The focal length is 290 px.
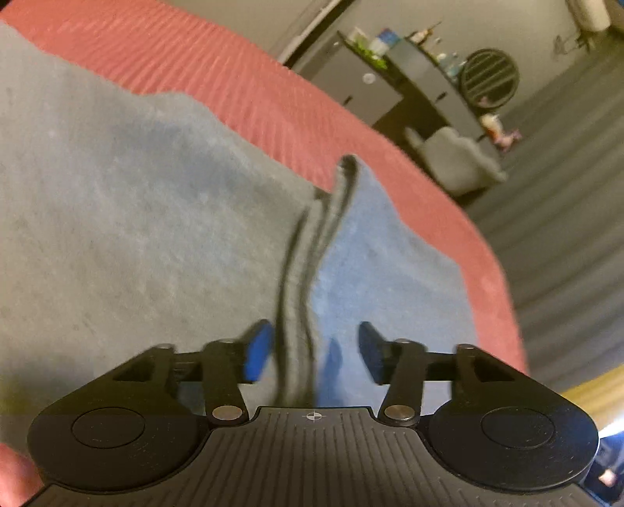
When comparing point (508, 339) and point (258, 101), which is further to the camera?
point (508, 339)

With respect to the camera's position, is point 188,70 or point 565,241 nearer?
point 188,70

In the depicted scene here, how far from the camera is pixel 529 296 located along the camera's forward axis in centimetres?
113.1

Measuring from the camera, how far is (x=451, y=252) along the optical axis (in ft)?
1.585

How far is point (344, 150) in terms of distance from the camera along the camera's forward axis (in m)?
0.382

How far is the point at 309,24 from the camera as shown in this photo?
41.70 inches

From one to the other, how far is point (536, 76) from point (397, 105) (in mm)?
1122

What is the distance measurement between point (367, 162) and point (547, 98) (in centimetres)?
183.1

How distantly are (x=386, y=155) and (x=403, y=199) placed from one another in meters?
0.113

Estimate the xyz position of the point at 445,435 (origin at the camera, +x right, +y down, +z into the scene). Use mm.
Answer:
(27, 38, 51)

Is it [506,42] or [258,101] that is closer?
[258,101]

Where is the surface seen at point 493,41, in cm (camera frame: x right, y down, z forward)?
(103.7, -128.8, 114.5)

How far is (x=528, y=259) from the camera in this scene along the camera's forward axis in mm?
1183

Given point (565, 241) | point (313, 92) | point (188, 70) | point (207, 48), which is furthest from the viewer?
point (565, 241)

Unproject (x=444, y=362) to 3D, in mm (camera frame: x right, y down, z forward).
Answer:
(41, 33, 87)

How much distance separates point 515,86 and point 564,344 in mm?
1557

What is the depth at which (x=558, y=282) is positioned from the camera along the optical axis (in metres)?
1.022

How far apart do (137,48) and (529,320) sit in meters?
1.550

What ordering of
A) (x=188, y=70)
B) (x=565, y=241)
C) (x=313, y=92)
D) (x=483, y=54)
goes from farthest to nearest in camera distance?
(x=483, y=54)
(x=565, y=241)
(x=313, y=92)
(x=188, y=70)

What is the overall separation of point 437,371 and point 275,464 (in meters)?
0.062

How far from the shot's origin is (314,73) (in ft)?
3.778

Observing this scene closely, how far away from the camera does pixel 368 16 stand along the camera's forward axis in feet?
3.778

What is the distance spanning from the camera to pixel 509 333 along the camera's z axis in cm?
55.4
